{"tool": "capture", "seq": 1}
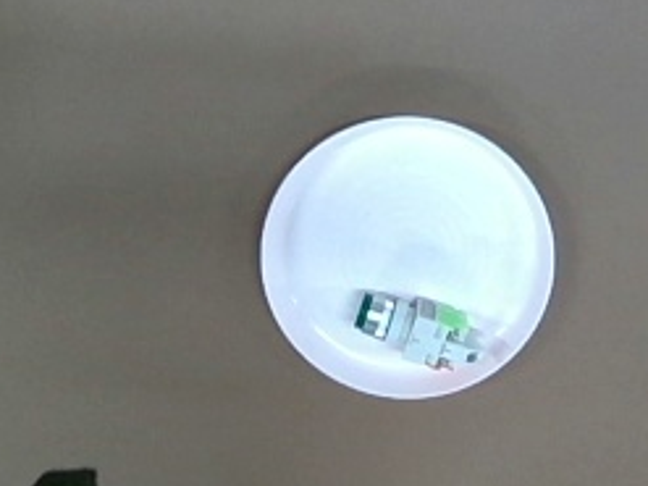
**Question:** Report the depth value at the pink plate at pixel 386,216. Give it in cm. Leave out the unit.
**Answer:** 64.6

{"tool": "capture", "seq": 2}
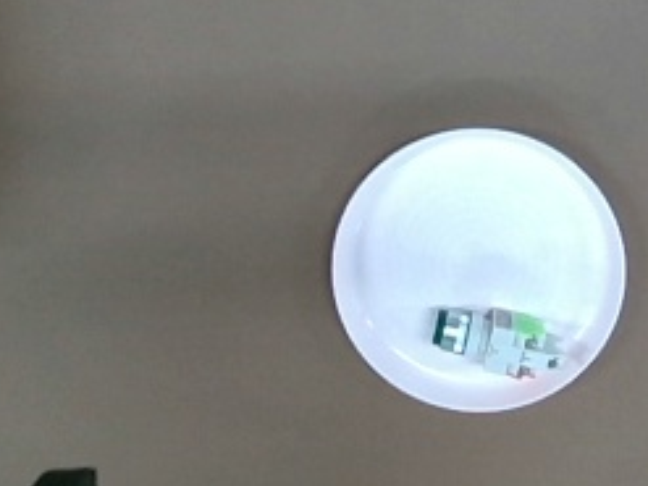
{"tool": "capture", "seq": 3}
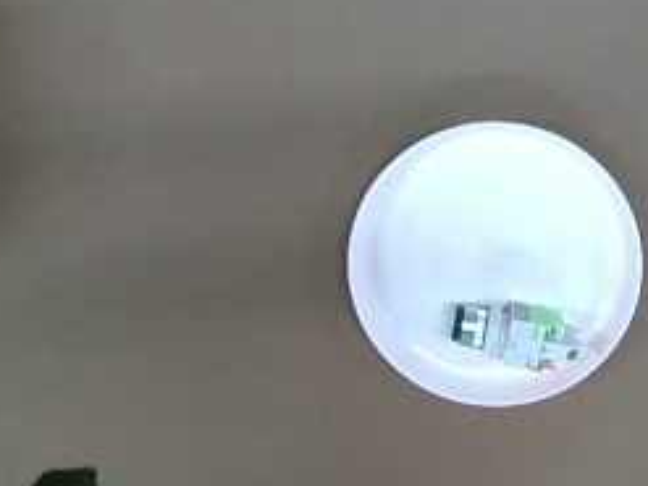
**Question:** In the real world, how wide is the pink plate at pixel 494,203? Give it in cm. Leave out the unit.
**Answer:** 18.4

